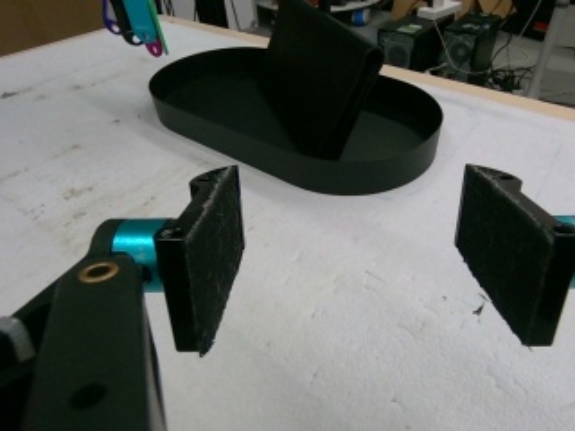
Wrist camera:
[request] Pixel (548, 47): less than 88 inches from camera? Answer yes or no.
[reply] yes
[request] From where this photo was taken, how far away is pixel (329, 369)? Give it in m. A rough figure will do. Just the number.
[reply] 0.18
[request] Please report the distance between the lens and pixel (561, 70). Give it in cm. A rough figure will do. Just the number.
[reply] 189
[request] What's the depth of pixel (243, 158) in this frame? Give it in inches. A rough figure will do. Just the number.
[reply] 13
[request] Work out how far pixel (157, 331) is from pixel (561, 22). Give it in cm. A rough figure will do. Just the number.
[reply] 174
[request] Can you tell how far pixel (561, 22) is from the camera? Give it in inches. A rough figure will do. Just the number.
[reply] 53
